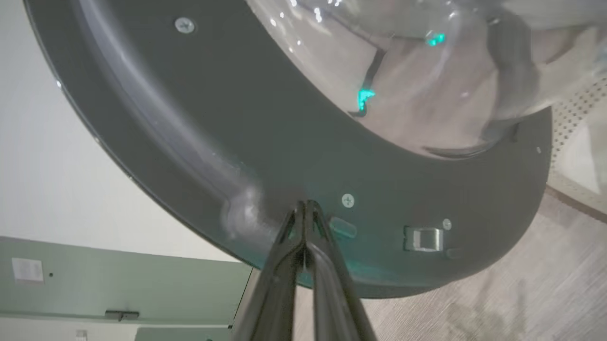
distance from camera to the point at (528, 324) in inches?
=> 16.7
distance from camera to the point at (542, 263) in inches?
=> 16.9
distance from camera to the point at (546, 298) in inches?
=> 16.2
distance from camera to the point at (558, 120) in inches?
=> 14.9
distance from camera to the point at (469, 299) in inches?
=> 21.0
